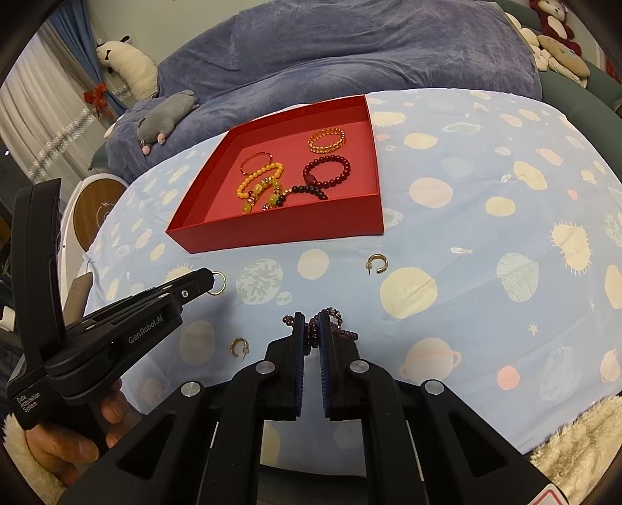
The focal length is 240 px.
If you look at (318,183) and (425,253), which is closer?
(425,253)

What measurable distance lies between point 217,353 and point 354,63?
105.0cm

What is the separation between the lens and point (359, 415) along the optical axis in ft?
0.206

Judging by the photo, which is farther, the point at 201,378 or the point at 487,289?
the point at 201,378

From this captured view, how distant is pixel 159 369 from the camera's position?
20.6 cm

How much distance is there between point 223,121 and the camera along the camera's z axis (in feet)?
2.801

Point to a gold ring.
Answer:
(219, 282)

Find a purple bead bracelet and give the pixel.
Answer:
(334, 324)

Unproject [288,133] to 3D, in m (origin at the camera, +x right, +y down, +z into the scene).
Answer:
(-0.041, -0.221, 0.374)

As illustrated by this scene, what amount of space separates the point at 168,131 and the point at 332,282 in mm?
1248

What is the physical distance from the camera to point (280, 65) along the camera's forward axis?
948 mm

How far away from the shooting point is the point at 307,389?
0.160 m

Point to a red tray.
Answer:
[279,233]

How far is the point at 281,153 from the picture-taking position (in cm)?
34.9

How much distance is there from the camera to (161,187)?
18.45 inches

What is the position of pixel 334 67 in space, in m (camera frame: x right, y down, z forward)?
(0.092, -0.791, 0.740)

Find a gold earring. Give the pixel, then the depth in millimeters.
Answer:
(378, 263), 200 millimeters

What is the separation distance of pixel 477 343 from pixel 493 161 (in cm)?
22.7

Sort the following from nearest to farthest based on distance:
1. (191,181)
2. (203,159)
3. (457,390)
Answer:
(457,390)
(191,181)
(203,159)

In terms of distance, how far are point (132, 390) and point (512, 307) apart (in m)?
0.397

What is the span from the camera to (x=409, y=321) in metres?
0.165
